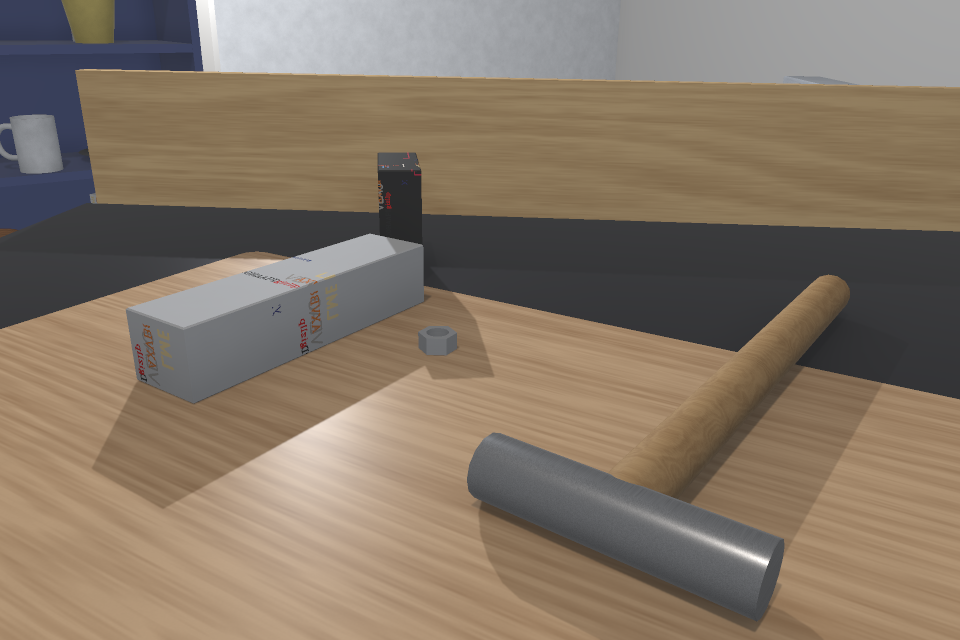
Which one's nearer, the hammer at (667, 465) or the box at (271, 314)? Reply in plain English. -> Looks like the hammer.
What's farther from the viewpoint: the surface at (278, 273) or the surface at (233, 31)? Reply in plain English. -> The surface at (233, 31), by depth.
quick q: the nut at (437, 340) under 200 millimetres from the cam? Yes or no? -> no
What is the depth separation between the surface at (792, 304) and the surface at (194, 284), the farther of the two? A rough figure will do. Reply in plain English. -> That's about 91 millimetres.
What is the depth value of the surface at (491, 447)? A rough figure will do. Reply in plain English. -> It's 293 millimetres away.
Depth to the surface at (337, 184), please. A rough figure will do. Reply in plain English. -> I'd estimate 786 millimetres.
